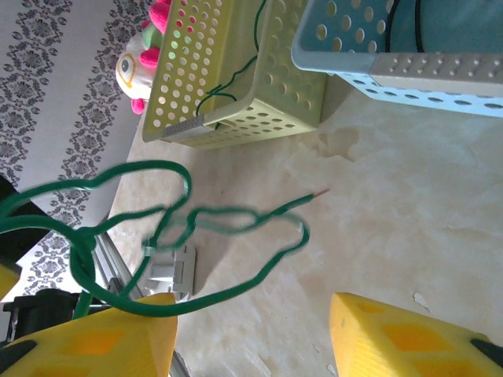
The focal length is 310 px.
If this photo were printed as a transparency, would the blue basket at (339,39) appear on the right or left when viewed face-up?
right
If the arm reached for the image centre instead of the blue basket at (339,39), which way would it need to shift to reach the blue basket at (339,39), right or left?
right
